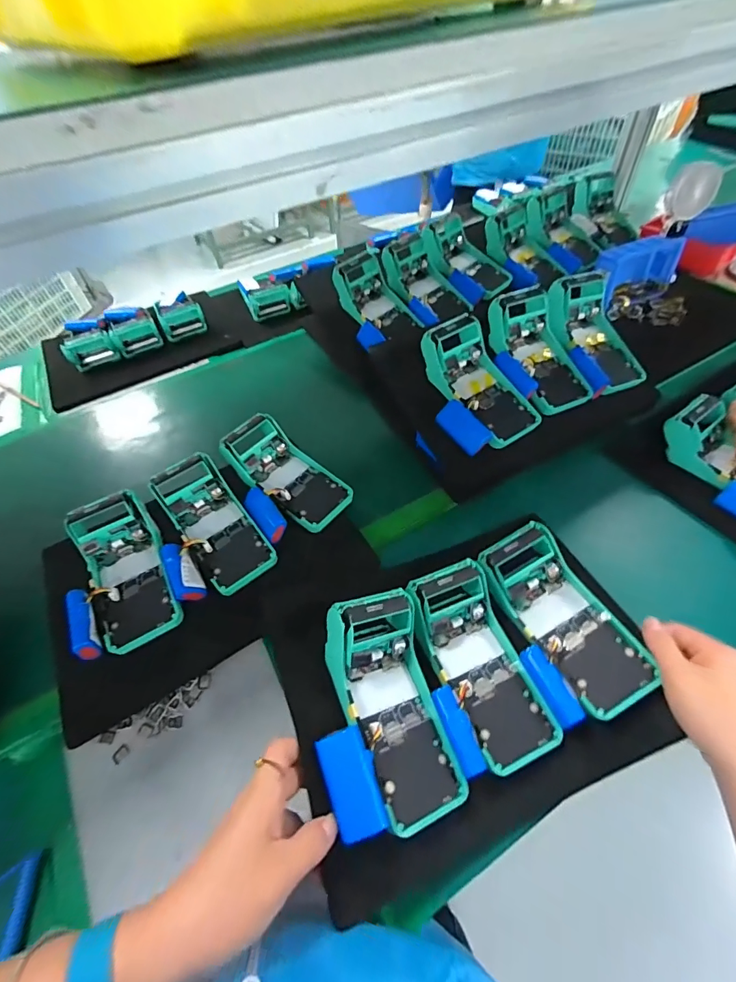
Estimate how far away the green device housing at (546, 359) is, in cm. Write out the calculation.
Edge pixels: (504, 294), (560, 413)
Actual span ≈ 18.0 cm
Apparent span = √((560 - 504)² + (413 - 294)²) = 132 px
Focal length ≈ 410 px
Distance = focal length · actual span / apparent span = 410 · 18.0 / 132 = 55.9 cm
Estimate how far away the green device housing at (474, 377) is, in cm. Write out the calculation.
Edge pixels: (429, 329), (506, 446)
Actual span ≈ 18.0 cm
Apparent span = √((506 - 429)² + (446 - 329)²) = 140 px
Distance = focal length · actual span / apparent span = 410 · 18.0 / 140 = 52.7 cm
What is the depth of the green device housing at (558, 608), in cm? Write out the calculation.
Edge pixels: (500, 541), (634, 704)
Actual span ≈ 20.2 cm
Apparent span = √((634 - 500)² + (704 - 541)²) = 211 px
Distance = focal length · actual span / apparent span = 410 · 20.2 / 211 = 39.3 cm
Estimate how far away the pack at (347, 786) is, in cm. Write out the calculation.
Edge pixels: (336, 731), (366, 839)
Actual span ≈ 8.2 cm
Apparent span = √((366 - 336)² + (839 - 731)²) = 112 px
Distance = focal length · actual span / apparent span = 410 · 8.2 / 112 = 30.0 cm
